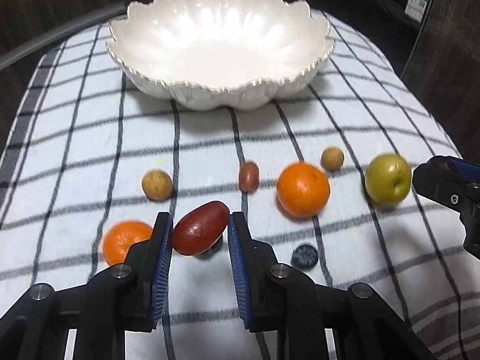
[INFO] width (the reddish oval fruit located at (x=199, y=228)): 2 cm
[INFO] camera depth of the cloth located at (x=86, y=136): 29 cm
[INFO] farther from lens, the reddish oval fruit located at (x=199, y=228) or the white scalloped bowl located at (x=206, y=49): the white scalloped bowl
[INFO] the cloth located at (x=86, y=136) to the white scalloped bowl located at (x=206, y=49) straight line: 21 cm
